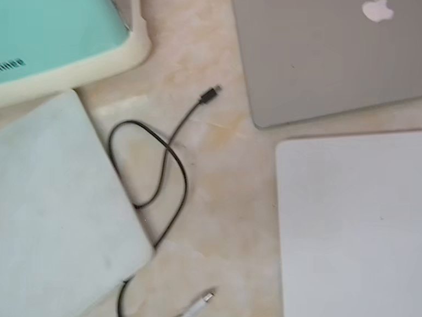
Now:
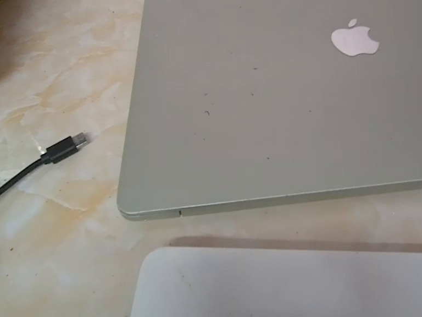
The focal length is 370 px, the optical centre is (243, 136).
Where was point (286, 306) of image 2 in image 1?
[350, 162]
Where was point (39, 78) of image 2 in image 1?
[174, 51]
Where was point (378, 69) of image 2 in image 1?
[393, 28]
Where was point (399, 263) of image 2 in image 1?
[405, 138]
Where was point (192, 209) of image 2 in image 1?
[293, 121]
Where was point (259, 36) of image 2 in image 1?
[313, 10]
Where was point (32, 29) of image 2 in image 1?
[154, 16]
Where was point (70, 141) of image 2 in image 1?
[213, 90]
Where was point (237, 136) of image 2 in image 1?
[311, 79]
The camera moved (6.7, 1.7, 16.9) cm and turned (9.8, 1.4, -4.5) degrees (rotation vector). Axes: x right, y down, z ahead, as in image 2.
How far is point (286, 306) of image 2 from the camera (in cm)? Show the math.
In image 1: (350, 162)
Lens distortion: small, but non-square pixels can throw off triangulation
Depth ≈ 16.3 cm
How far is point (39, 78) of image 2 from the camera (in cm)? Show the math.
In image 1: (174, 51)
Lens distortion: small, but non-square pixels can throw off triangulation
Depth ≈ 28.2 cm
